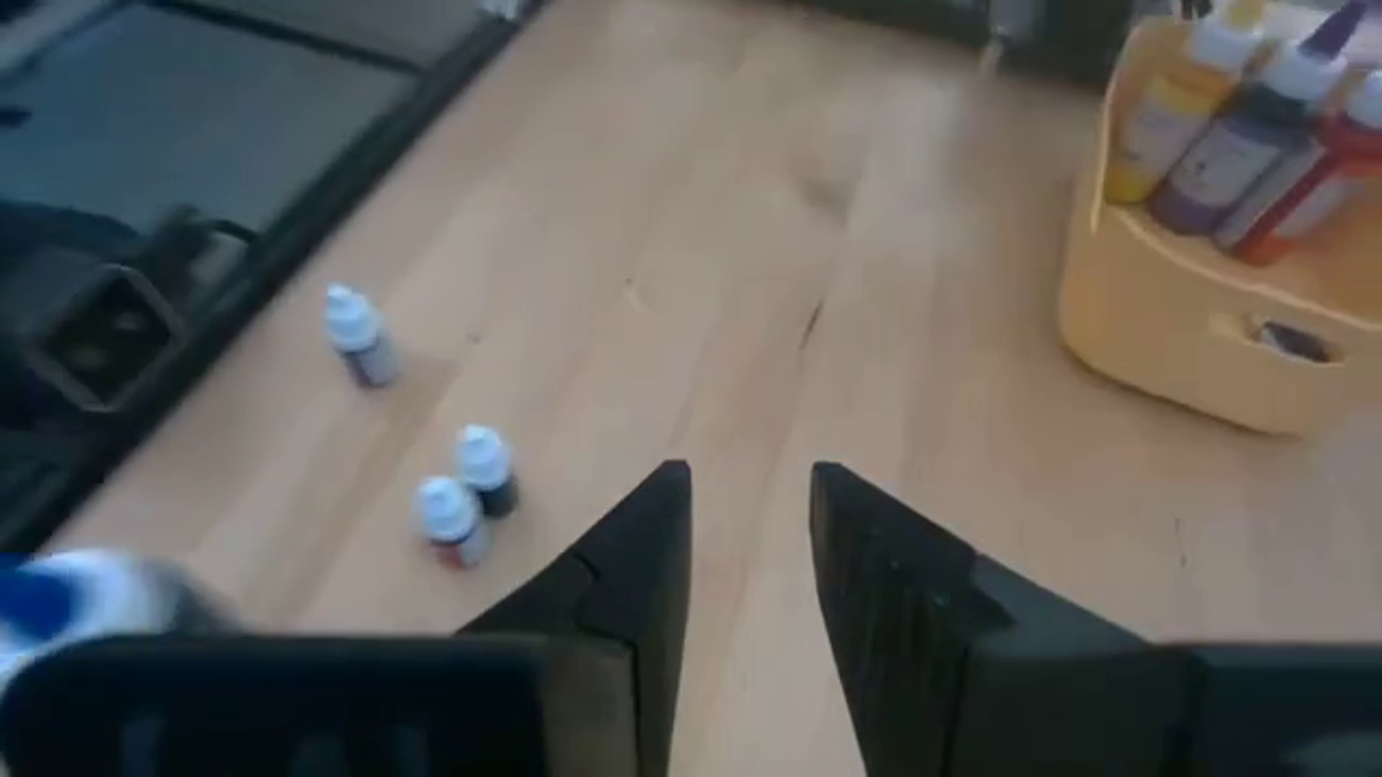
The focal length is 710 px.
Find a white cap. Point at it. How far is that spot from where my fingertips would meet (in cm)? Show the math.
Where the fingertips would meet: at (756, 505), depth: about 10.9 cm
White cap: at (482, 450), depth: about 22.0 cm
Forward = object depth - fingertip depth = 22.0 - 10.9 = 11.1 cm
Right of the fingertips: about -7.5 cm
Down from the fingertips: about 0.2 cm
Total distance = sqrt(forward^2 + right^2 + down^2) = sqrt(11.1^2 + (-7.5)^2 + 0.2^2) = 13.4 cm
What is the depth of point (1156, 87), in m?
0.347
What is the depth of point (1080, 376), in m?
0.309
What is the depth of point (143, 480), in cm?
24.3
